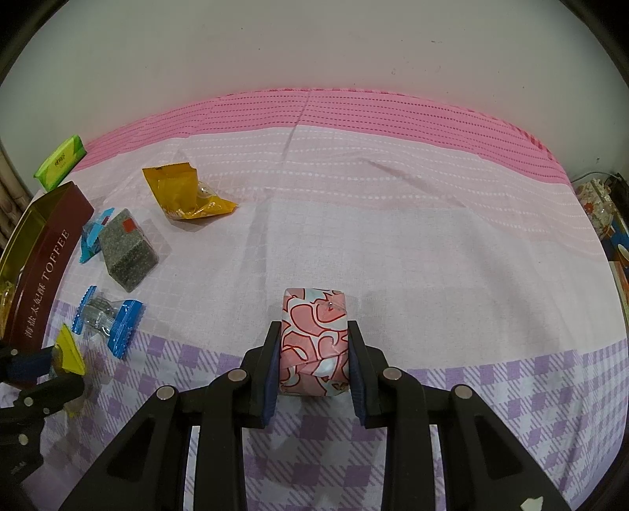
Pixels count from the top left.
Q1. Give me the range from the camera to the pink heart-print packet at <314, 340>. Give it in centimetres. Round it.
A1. roughly 10 cm

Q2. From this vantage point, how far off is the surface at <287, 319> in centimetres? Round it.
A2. roughly 11 cm

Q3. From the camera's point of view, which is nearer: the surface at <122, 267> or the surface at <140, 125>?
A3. the surface at <122, 267>

